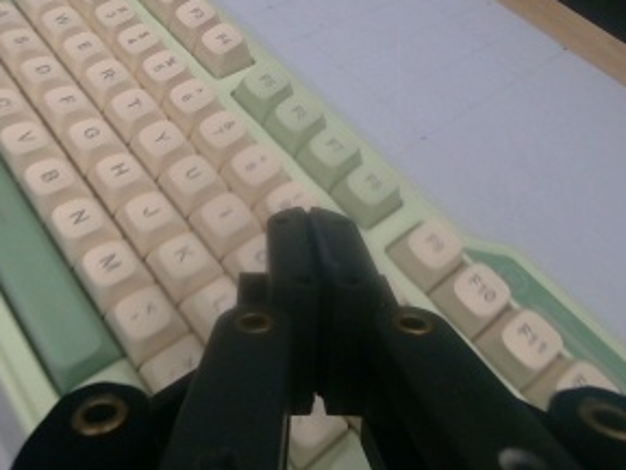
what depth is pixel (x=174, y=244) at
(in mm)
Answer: around 138 millimetres
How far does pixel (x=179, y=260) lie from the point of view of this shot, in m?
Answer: around 0.136 metres
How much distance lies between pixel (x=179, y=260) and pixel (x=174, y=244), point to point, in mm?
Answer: around 5 millimetres
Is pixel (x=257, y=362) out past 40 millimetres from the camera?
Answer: yes
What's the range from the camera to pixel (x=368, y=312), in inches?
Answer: around 3.1 inches
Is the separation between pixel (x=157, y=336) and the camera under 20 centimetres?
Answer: yes
